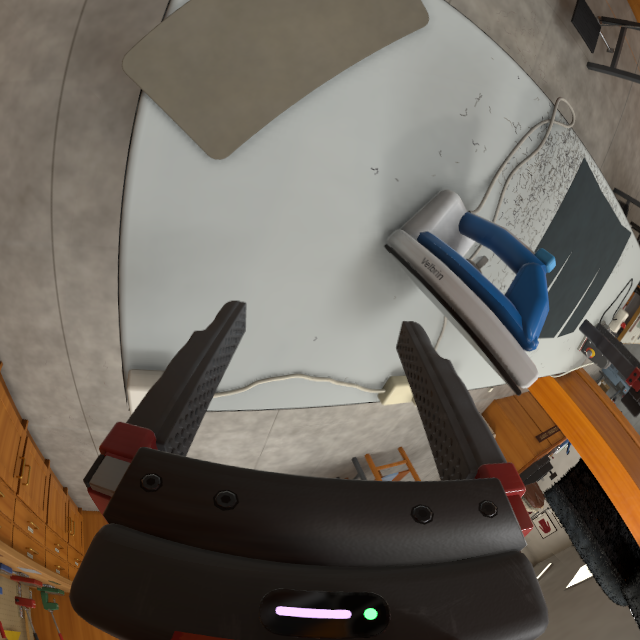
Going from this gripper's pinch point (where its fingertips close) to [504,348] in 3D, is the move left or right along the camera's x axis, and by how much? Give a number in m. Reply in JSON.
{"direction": "right", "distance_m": 0.176}

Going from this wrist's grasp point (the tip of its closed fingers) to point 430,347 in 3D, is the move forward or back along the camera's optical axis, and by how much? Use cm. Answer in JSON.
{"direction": "back", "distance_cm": 2.8}

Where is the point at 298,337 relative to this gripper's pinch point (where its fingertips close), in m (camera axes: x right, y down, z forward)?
(-0.033, 0.023, 0.309)

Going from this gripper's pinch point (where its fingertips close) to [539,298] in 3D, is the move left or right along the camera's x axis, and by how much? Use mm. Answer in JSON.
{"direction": "right", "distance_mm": 220}

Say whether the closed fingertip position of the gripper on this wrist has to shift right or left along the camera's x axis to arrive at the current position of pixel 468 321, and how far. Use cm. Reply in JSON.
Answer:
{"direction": "right", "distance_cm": 14.5}

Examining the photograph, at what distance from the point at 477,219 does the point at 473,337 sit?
175 mm

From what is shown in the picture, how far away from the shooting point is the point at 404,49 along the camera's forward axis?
25.7 centimetres

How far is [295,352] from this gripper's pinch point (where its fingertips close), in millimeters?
333

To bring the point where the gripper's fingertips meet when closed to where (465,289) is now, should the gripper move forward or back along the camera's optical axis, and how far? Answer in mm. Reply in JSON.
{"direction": "forward", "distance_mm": 138}

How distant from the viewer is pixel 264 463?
2.378 meters

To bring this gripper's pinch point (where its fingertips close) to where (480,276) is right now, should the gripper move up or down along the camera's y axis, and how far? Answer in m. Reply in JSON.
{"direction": "up", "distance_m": 0.049}

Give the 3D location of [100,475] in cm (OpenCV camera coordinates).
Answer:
(-5.0, 3.6, 5.6)

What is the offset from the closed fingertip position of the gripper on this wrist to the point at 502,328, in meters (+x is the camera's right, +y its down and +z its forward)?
(0.175, 0.005, 0.111)

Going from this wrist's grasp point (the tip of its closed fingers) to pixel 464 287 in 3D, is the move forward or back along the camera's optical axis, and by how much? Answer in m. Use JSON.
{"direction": "forward", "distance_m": 0.139}

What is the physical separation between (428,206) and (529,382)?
9.81 inches

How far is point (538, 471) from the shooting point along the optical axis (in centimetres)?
272.3

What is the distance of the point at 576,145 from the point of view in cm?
40.8

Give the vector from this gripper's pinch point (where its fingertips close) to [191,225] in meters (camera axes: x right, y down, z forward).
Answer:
(-0.139, -0.104, 0.150)

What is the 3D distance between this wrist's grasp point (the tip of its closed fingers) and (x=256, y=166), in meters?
0.220

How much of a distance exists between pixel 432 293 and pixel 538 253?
0.138m
